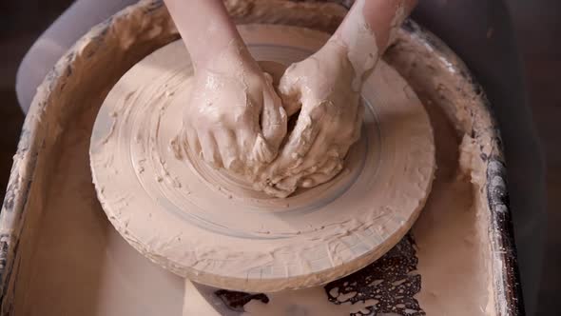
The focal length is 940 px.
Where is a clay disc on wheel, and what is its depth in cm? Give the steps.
Position in the image: (239, 213)
Opposite edges: (93, 167), (427, 193)
Span in the image = √((427 - 93)² + (193 - 167)²) = 335 px
Physical span ≈ 32.0 cm
Distance = focal length · physical span / span in the image = 940 · 32.0 / 335 = 89.8 cm
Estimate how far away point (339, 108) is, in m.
0.86
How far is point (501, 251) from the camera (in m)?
0.88
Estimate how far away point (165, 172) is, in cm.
90.9
